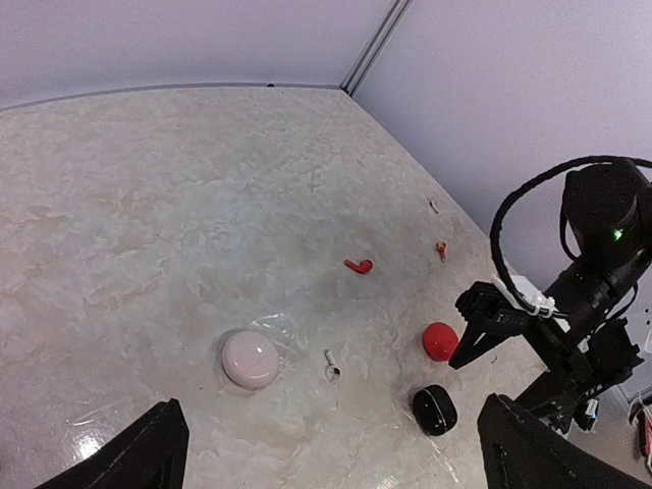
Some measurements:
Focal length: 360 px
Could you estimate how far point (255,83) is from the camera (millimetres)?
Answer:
around 656 millimetres
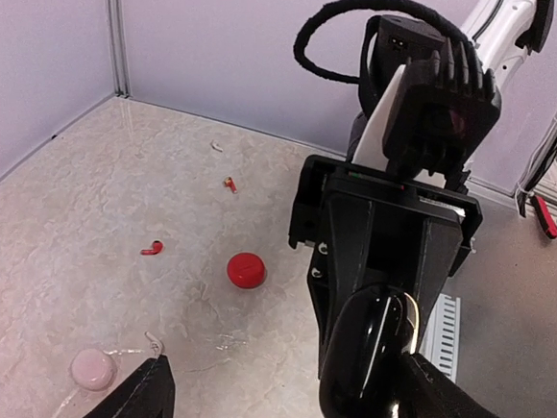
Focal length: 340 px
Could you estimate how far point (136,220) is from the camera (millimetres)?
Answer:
around 491 millimetres
